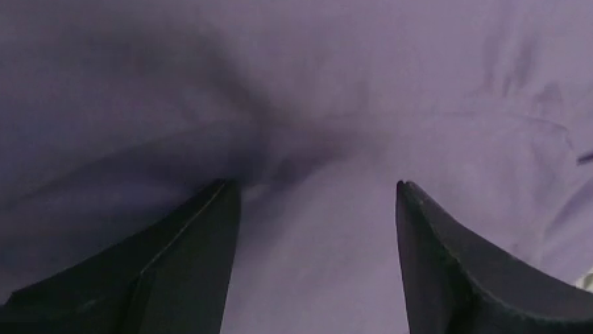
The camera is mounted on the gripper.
How much reach is still needed along the approach axis to get level with the cloth at [522, 49]?
8.4 cm.
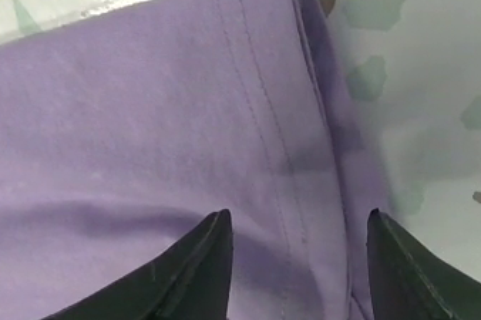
How much reach is still needed along the approach axis to get level with the cloth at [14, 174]?
3.3 cm.
